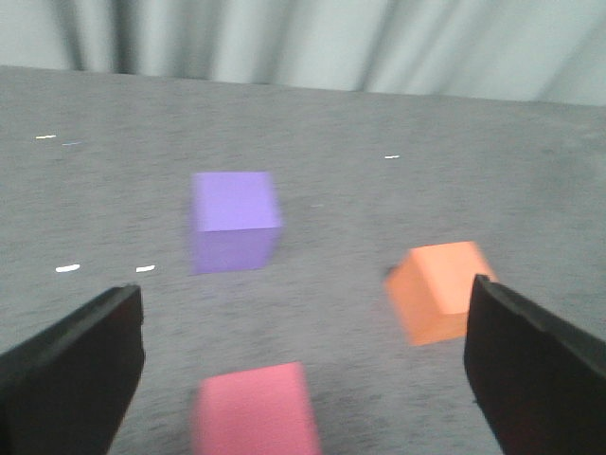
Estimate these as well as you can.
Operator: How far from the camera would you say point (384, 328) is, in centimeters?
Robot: 39.8 centimeters
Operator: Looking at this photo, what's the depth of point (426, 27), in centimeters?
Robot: 57.7 centimeters
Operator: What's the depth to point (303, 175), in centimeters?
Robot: 49.5 centimeters
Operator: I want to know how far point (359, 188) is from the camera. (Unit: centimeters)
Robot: 50.4 centimeters
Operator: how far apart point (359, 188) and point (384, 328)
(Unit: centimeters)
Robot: 16.4 centimeters
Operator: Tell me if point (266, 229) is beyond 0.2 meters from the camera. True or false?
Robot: True
